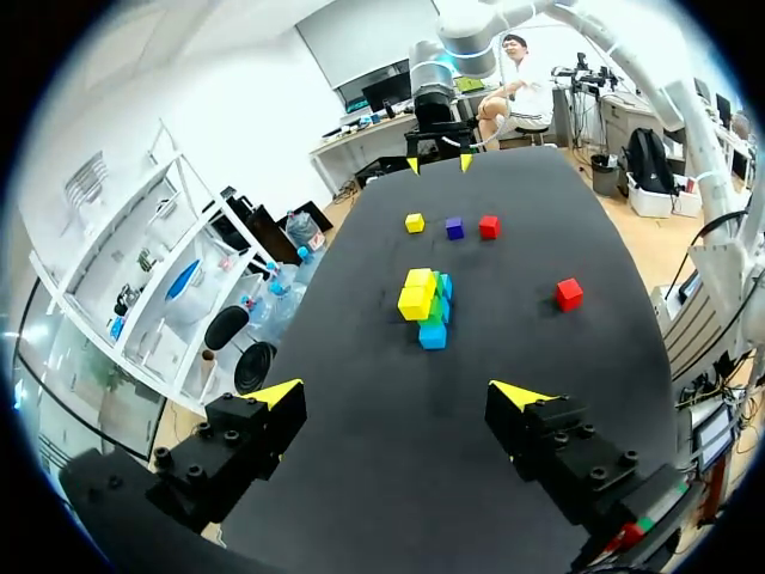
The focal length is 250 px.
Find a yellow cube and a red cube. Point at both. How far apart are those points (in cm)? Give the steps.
Yellow cube: at (415, 301), depth ≈ 30.3 cm
Red cube: at (569, 295), depth ≈ 27.8 cm
Difference across the image ≈ 20.9 cm
Depth difference = 30.3 − 27.8 = 2.5 cm
Straight-line distance = √(difference across the image² + depth difference²) = √(20.9² + 2.5²) = 21.0 cm
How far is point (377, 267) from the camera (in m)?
0.524
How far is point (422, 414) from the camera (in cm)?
29.4
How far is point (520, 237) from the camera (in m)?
0.420
